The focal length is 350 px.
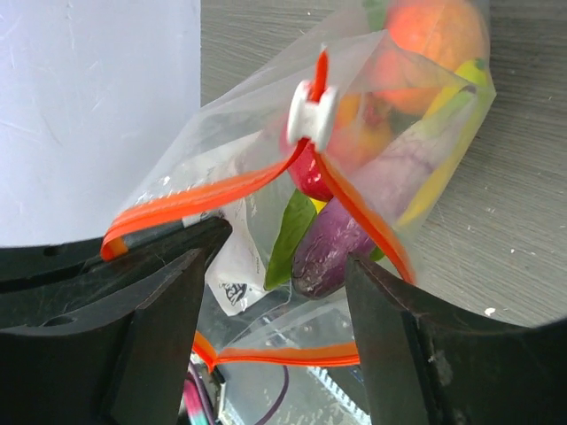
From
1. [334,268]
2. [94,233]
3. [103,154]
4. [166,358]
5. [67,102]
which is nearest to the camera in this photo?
[166,358]

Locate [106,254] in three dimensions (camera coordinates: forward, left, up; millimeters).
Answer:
(159, 79, -18)

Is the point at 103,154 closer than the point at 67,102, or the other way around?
the point at 67,102

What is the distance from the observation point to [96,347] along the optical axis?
0.065m

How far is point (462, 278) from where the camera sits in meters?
0.295

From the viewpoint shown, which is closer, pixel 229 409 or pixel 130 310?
pixel 130 310

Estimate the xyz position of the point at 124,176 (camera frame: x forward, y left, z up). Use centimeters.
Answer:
(62.0, 27.6, 7.1)

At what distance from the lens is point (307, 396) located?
532 mm

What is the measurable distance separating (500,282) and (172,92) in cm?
56.5

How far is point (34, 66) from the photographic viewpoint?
0.473 metres

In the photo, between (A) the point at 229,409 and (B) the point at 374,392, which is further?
(A) the point at 229,409

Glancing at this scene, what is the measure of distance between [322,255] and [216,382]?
718 mm

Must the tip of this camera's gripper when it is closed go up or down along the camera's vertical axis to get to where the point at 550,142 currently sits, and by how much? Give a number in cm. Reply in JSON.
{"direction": "up", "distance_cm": 6.6}

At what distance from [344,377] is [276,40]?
426 millimetres

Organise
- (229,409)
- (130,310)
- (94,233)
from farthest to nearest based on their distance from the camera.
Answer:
(229,409), (94,233), (130,310)

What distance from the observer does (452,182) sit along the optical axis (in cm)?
28.3

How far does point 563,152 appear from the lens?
0.221 m

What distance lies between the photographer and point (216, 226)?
174 millimetres

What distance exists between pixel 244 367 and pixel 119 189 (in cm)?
42.0

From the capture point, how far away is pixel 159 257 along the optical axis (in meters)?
0.164

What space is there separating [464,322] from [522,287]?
0.778 feet

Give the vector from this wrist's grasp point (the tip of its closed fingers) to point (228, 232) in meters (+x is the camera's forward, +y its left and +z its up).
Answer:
(0.030, 0.024, 0.010)

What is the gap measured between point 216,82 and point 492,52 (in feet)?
1.282

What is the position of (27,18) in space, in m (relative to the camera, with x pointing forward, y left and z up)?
(0.448, 0.326, 0.258)

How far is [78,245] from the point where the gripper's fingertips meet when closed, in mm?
96

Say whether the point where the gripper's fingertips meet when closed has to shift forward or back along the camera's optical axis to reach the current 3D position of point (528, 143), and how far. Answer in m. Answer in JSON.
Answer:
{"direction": "forward", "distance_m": 0.086}

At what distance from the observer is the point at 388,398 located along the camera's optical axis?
0.096 meters
